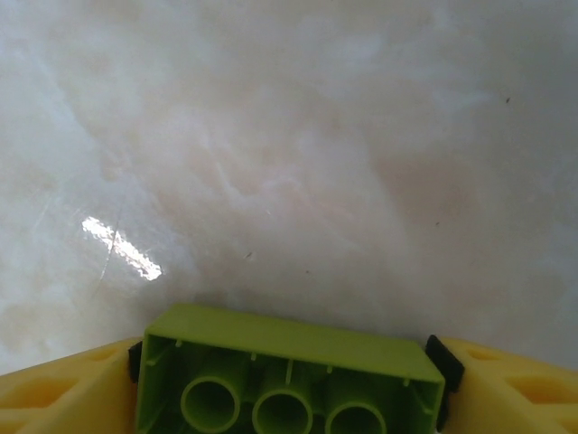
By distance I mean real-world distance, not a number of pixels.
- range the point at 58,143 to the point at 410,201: 3.8 inches
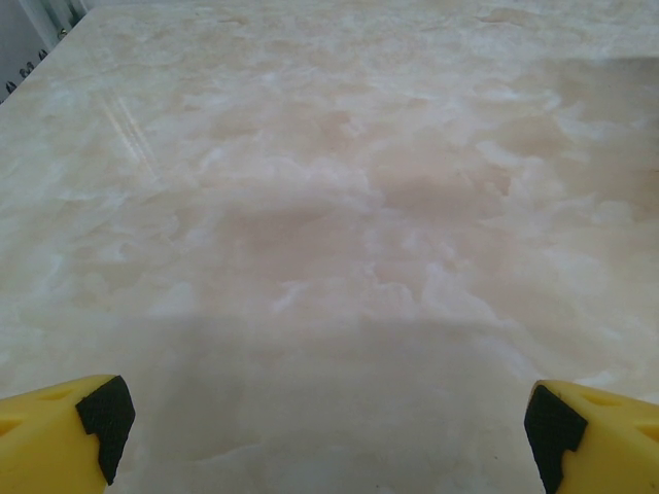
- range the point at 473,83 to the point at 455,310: 6.5 inches
